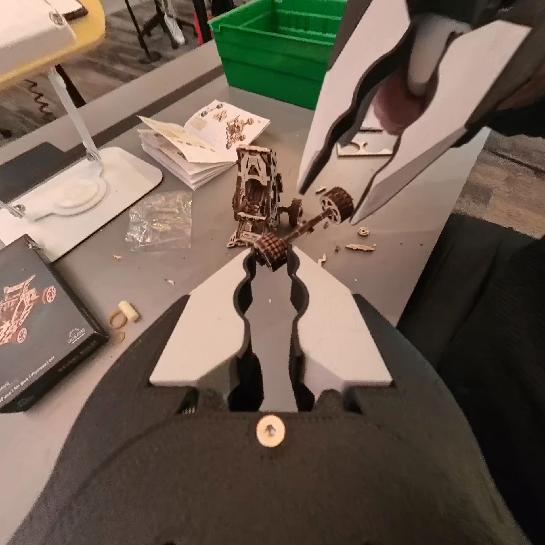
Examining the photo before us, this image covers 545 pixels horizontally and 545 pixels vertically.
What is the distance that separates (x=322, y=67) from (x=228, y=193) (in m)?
0.27

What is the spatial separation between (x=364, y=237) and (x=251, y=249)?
209 millimetres

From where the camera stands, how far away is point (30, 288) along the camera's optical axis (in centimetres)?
25.3

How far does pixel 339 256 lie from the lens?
27.9cm

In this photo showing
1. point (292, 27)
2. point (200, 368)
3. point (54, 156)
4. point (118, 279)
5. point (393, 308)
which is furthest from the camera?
point (292, 27)

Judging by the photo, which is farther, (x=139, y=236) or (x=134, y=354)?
(x=139, y=236)

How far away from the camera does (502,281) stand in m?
0.21

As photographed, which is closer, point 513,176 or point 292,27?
point 292,27

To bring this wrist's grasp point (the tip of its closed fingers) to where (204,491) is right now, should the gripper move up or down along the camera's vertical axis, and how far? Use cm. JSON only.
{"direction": "down", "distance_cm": 5.5}

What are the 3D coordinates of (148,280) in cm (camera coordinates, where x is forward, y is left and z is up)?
(27.9, 15.2, -1.0)

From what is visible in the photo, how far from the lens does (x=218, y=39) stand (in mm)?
449

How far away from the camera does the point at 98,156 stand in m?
0.38

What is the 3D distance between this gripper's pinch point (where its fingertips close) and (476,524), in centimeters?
13.2

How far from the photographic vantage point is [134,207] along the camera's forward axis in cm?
31.8

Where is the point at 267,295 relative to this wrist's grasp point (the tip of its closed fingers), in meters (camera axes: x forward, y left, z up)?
(0.108, 0.005, -0.041)

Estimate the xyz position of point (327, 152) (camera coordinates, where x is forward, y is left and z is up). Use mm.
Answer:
(132, -32, 69)

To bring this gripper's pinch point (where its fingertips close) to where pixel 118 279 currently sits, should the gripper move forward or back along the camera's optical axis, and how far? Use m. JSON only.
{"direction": "forward", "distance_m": 0.131}

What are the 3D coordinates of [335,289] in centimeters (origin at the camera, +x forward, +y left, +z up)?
(9.7, -2.7, -0.7)

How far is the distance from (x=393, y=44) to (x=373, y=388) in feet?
0.51

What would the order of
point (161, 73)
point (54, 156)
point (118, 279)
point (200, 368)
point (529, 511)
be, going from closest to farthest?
point (200, 368)
point (529, 511)
point (118, 279)
point (54, 156)
point (161, 73)

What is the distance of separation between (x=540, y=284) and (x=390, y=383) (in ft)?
0.70

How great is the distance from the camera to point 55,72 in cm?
26.2

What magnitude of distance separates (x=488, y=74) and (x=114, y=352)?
0.34 metres

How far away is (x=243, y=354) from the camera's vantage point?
0.07 m

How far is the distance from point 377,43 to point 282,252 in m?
0.12

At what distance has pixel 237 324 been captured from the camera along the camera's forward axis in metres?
0.08

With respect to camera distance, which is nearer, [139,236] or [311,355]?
[311,355]
